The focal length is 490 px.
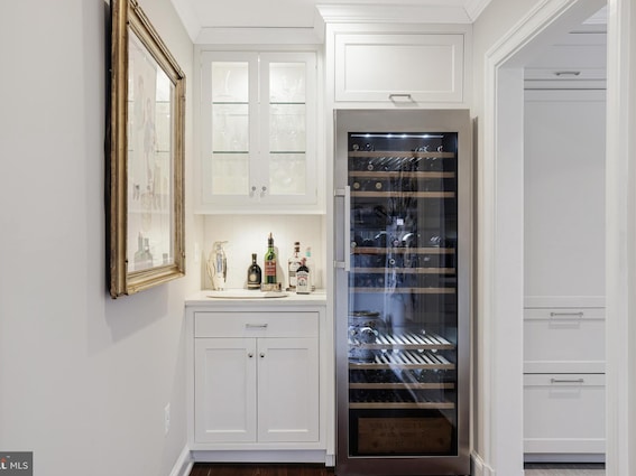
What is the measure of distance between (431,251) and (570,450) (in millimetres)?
1393

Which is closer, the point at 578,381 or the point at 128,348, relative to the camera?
the point at 128,348

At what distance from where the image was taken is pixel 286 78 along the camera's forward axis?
3006 mm

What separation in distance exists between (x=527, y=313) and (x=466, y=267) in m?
0.51

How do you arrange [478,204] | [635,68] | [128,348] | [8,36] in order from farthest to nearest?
[478,204] → [128,348] → [635,68] → [8,36]

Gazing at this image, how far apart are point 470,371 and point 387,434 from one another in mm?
570

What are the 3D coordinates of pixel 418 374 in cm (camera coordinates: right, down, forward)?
(56, 76, 271)

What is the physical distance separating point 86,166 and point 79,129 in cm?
11

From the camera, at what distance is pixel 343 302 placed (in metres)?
2.64

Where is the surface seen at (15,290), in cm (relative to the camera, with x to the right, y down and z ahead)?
(-66, 11, 106)

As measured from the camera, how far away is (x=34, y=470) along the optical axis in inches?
44.5

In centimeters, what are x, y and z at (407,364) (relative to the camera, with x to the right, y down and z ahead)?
(49, 70, 270)

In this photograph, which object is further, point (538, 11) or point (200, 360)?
point (200, 360)

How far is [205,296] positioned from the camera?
115 inches

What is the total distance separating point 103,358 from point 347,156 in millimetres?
1596

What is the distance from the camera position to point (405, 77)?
2.69 metres

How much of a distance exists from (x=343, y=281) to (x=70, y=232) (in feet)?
5.15

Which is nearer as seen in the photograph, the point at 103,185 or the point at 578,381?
the point at 103,185

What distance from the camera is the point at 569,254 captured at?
278 centimetres

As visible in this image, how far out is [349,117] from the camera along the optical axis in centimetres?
260

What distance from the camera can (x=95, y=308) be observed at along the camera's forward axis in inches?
57.6

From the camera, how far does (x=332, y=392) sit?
108 inches

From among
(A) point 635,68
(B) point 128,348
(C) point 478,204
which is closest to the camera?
(A) point 635,68
